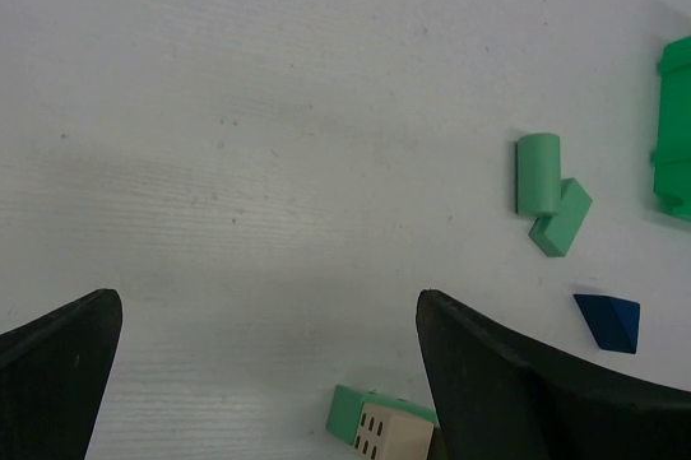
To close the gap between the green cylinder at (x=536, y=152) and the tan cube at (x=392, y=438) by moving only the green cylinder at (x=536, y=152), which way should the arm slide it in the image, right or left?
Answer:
left
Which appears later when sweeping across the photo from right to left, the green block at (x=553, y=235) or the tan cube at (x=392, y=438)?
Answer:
the tan cube
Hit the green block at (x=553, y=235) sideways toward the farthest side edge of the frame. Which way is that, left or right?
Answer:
left
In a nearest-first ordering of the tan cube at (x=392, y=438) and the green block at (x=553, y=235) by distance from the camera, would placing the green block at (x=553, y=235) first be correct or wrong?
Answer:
wrong
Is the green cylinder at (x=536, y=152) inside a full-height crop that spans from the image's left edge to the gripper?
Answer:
no
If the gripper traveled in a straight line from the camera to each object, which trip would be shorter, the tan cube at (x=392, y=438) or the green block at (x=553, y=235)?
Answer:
the tan cube
